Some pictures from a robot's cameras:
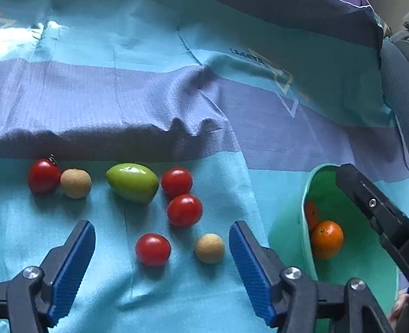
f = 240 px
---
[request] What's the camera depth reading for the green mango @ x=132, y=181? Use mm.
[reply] 187 mm
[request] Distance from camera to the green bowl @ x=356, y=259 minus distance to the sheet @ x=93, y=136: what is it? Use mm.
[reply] 78 mm
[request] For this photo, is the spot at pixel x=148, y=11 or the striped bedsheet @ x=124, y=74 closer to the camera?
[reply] The striped bedsheet @ x=124, y=74
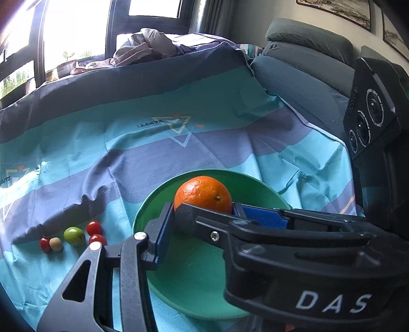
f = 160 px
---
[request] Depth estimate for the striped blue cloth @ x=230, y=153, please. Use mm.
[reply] 412 mm
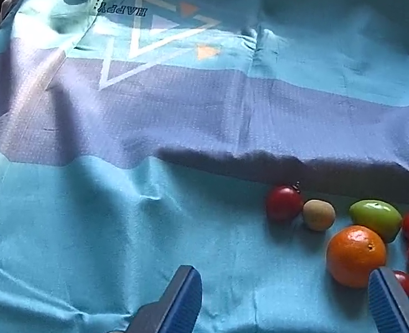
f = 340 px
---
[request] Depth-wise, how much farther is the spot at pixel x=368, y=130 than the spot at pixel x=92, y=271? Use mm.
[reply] 98 mm
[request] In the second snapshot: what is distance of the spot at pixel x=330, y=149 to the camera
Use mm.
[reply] 392 mm
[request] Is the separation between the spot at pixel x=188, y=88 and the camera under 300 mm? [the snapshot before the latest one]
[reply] No
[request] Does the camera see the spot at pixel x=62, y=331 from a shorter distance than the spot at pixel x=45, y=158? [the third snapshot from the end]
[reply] Yes
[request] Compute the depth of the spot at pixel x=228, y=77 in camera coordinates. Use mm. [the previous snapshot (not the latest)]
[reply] 550 mm
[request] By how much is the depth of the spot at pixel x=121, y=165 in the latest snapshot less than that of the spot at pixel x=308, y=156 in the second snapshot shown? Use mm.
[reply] 164 mm
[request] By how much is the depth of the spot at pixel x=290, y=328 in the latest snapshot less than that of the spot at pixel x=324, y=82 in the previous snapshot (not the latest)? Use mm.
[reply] 302 mm
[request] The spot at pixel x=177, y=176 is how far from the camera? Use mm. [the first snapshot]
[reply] 217 mm
